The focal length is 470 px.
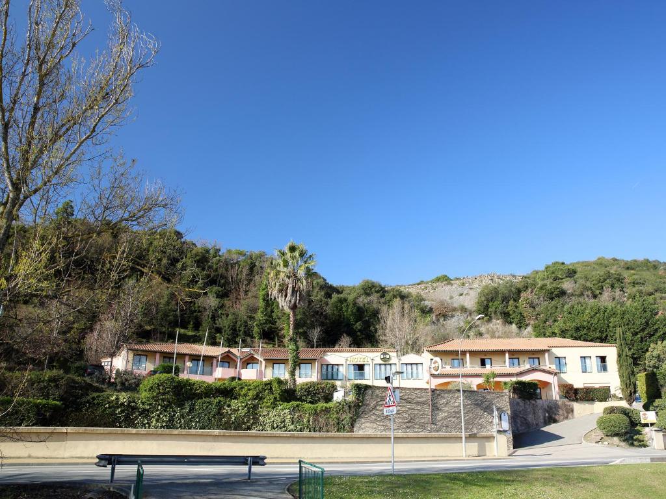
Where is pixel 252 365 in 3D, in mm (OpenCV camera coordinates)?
(-8750, 12545, 50719)

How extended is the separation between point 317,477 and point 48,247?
6762 millimetres

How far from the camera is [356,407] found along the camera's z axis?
89.3 ft

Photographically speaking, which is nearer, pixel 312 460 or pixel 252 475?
pixel 252 475

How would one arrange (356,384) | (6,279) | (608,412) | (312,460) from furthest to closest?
(608,412) > (356,384) > (312,460) > (6,279)

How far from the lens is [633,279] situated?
78500mm

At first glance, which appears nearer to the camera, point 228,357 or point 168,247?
point 168,247

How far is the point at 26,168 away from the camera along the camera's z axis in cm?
877

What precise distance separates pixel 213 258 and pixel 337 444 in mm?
53325

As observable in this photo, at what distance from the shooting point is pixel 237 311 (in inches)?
2515

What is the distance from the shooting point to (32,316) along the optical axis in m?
9.41

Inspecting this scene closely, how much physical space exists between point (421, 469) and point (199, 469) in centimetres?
844

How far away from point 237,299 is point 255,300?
370cm

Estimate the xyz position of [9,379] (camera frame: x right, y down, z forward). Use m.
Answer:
(-9.72, 3.92, 14.10)

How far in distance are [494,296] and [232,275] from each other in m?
43.9

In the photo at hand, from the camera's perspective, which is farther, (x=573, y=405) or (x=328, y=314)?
(x=328, y=314)

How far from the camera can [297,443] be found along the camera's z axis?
2156 centimetres

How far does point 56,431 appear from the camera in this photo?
1836 cm

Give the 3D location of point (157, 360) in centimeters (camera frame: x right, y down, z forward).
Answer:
(-1796, 1132, 4791)

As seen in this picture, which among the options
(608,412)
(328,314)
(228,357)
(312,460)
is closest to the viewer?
(312,460)

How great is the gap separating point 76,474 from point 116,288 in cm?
732

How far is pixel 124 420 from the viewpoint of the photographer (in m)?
22.2

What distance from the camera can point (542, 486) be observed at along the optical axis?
12.9 m
